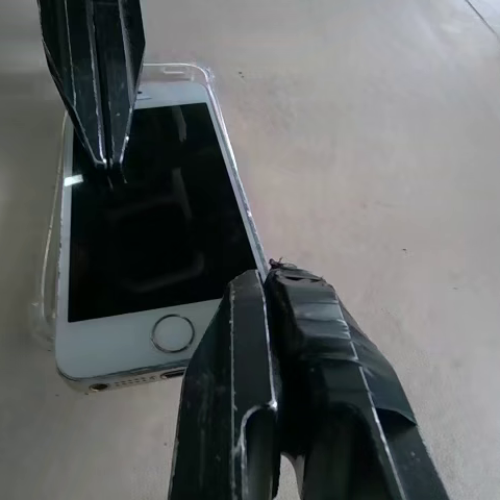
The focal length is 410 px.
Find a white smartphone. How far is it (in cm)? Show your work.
Location: (150, 254)
Edge pixels: (60, 236), (256, 236)
Size in pixels = 256 - 60 = 196 px
Real size ~ 5.8 cm
Distance = focal length * real size / size in pixels = 410 * 5.8 / 196 = 12.1 cm
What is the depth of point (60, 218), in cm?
13.4
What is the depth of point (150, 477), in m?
0.097
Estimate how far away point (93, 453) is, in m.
0.100
